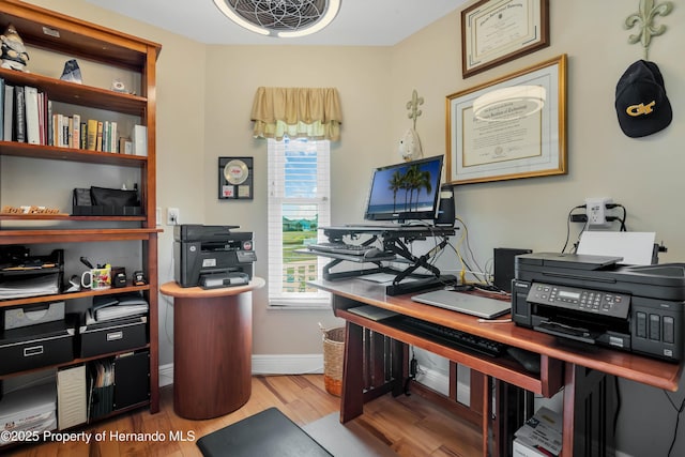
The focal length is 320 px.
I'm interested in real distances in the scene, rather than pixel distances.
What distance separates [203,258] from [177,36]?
169 cm

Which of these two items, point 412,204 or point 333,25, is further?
point 333,25

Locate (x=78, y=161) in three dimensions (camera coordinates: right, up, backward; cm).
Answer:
(-167, 43, -202)

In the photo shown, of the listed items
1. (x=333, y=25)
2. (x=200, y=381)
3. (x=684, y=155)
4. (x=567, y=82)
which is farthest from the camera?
(x=333, y=25)

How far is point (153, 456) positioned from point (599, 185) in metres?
2.58

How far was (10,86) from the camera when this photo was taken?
168cm

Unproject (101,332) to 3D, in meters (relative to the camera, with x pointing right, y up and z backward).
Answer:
(-1.38, -0.59, -1.83)

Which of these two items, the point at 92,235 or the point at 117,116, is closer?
the point at 92,235

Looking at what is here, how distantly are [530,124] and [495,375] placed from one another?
4.28ft

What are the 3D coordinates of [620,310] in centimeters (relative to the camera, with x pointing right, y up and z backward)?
(80, -24, -92)

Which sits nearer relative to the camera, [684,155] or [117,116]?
[684,155]

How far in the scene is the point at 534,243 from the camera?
5.68 ft

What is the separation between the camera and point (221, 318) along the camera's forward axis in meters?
1.97

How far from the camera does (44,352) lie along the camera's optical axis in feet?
5.48

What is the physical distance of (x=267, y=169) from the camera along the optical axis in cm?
253

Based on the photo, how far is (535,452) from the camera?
120 centimetres

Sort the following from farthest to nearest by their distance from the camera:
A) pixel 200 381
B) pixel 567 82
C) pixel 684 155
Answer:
pixel 200 381, pixel 567 82, pixel 684 155

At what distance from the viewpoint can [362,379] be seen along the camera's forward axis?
6.57 feet

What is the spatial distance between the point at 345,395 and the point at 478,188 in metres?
1.50

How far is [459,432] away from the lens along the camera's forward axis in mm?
1830

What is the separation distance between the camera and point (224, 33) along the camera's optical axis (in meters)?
2.38

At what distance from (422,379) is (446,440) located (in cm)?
54

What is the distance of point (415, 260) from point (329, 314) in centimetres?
117
